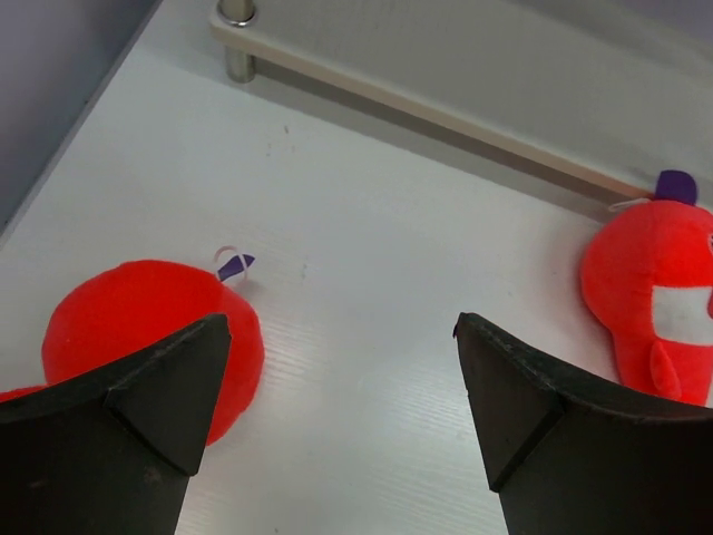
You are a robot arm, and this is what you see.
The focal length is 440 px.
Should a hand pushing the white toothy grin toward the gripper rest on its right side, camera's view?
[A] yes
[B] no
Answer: A
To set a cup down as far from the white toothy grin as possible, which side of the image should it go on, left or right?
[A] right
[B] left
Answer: B
